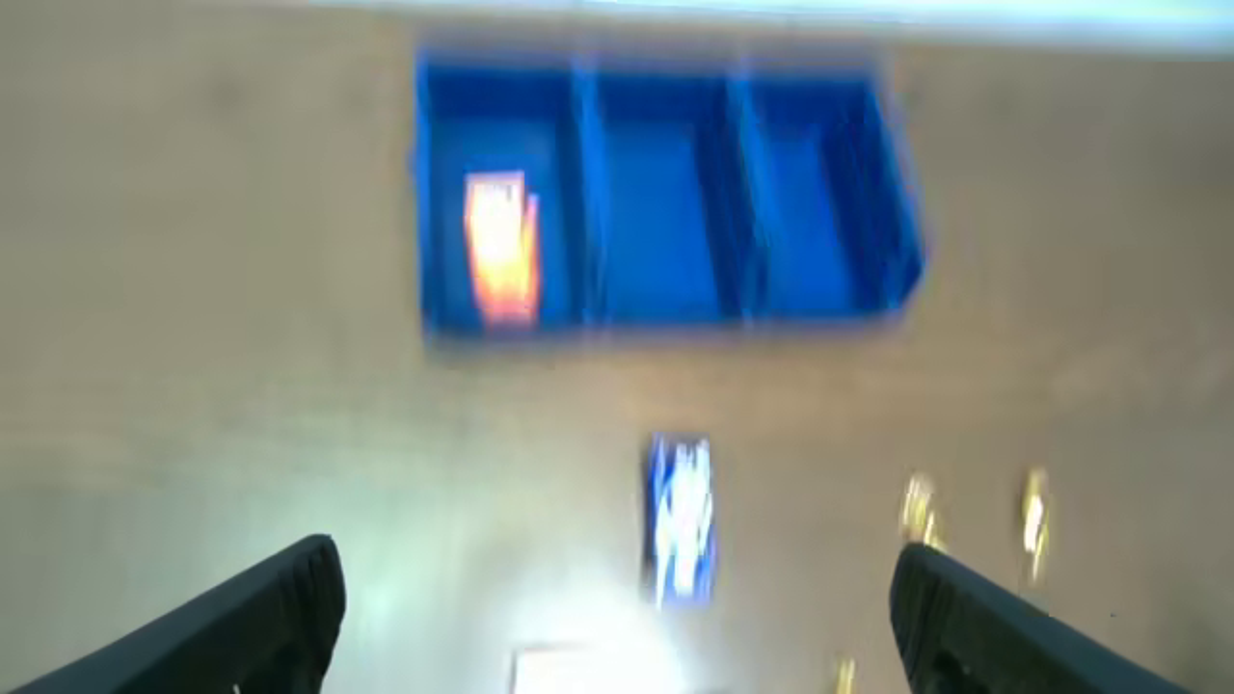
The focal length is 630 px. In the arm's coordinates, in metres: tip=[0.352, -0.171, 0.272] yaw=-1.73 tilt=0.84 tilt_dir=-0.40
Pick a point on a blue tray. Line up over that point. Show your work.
Blue tray: at (714, 180)
Where the gripper would land: (507, 570)
Gap right in the picture ≈ 0.116 m
Gap up in the picture ≈ 0.252 m
Picture right, in the arm's axes = (cos(yaw), sin(yaw)) = (cos(-1.73), sin(-1.73)) = (-0.159, -0.987)
Picture up, in the arm's axes = (-sin(yaw), cos(yaw)) = (0.987, -0.159)
Move = gap right × picture right + gap up × picture up = 0.116 × (-0.159, -0.987) + 0.252 × (0.987, -0.159) = (0.230, -0.155) m
Target = tip + move = (0.352, -0.171) + (0.230, -0.155) = (0.582, -0.326) m
Length of the move = √(0.230² + (-0.155)²) = 0.277 m
Lined up before moving (within 0.02 m)? 0.277 ≥ 0.02, so no
